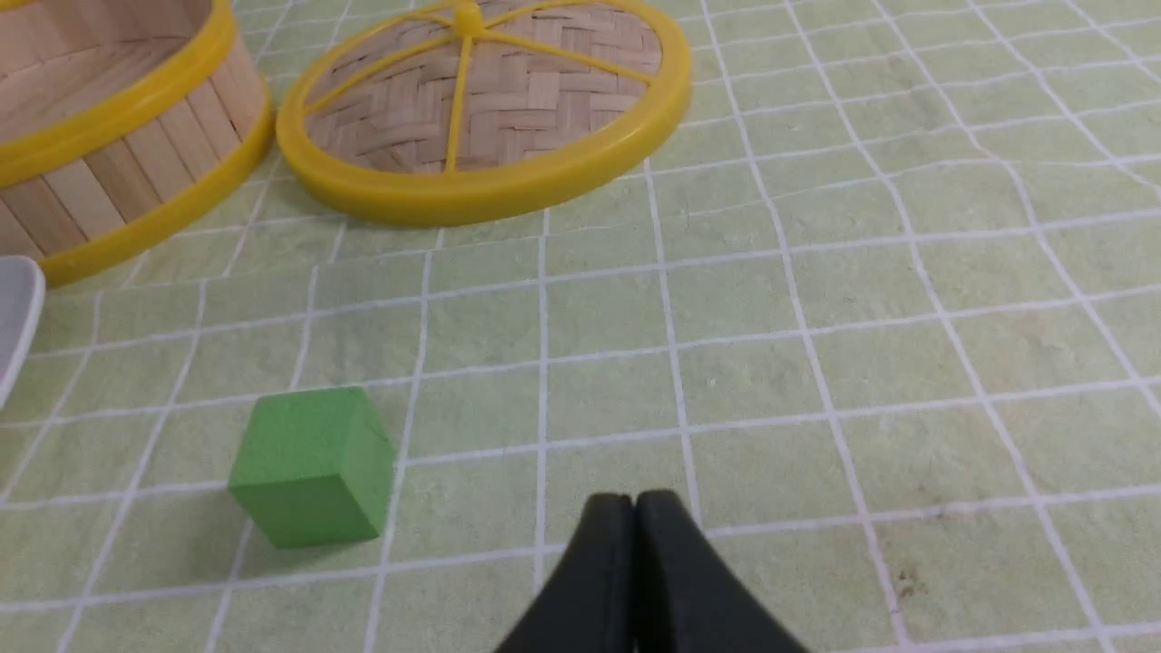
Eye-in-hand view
Judging by the image, how wide do you think the small green cube at [314, 465] is?
Answer:
2.0 inches.
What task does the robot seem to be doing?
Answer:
It seems to be about to pick up the green cube, perhaps to put it in the basket.
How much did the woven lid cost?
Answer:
Can't tell from the photo.
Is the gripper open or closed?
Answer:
It looks closed.
